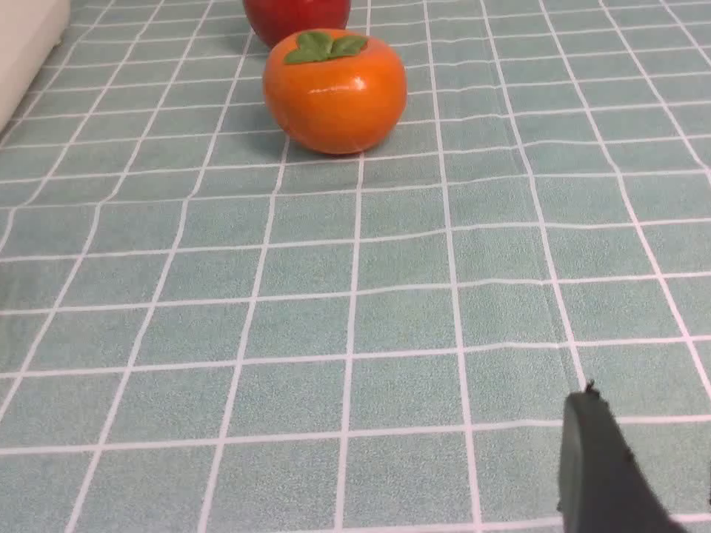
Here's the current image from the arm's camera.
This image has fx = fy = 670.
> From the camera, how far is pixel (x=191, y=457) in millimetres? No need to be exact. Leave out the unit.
263
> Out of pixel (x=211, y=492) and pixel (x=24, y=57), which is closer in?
pixel (x=211, y=492)
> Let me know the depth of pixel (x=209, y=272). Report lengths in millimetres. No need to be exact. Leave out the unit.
344
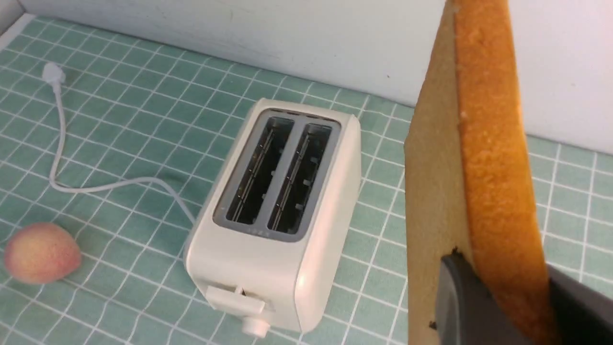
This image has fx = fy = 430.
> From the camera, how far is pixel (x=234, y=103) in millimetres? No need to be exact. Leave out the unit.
699
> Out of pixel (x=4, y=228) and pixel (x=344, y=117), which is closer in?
pixel (x=344, y=117)
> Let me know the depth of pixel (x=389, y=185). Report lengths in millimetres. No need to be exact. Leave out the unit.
601
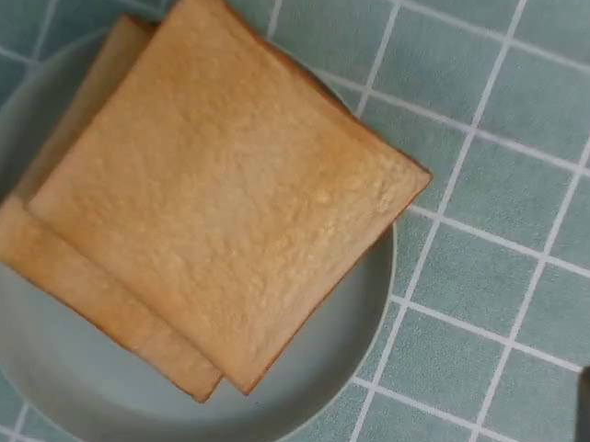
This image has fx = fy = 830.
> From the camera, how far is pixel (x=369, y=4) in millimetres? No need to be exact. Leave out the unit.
356
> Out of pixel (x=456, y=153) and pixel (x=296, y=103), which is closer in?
pixel (x=296, y=103)
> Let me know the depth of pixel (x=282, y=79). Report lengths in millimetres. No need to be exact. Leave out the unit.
308
